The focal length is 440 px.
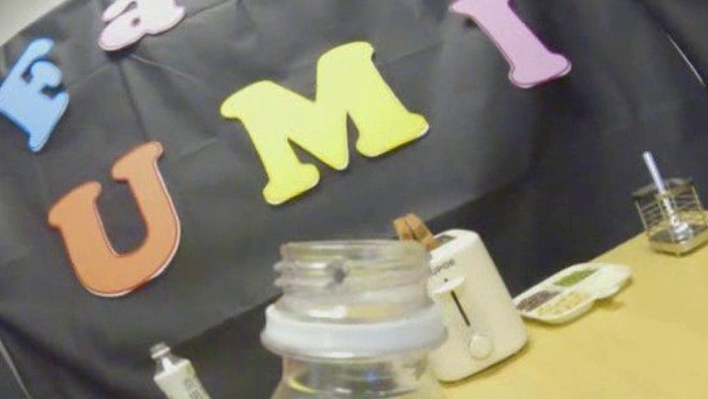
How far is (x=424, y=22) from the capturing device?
86.3 centimetres

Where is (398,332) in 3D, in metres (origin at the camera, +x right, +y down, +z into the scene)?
(0.009, 0.029, 0.081)

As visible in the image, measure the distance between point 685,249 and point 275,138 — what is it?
28.61 inches

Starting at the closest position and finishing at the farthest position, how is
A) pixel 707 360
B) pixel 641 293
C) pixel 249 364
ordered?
pixel 707 360 → pixel 641 293 → pixel 249 364

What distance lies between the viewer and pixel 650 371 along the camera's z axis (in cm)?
30.2

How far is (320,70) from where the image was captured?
0.85 m

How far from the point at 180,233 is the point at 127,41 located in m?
0.59

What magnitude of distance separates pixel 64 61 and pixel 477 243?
1114 millimetres

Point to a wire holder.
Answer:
[671,215]

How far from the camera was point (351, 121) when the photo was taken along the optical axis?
823 millimetres

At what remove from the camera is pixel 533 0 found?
0.87 m

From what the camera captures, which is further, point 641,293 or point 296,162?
point 296,162

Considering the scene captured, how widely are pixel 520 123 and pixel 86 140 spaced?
2.991 feet

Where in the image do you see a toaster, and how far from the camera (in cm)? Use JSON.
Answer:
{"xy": [474, 305], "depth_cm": 45.2}

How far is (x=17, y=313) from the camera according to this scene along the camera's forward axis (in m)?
0.73

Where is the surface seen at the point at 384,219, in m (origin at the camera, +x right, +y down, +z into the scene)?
(0.054, 0.041, 0.781)

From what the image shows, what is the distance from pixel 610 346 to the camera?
38.3 cm

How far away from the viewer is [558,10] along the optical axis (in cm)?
86.8

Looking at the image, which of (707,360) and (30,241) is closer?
(707,360)

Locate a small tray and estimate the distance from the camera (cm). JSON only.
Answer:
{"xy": [572, 292], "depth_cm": 54.3}
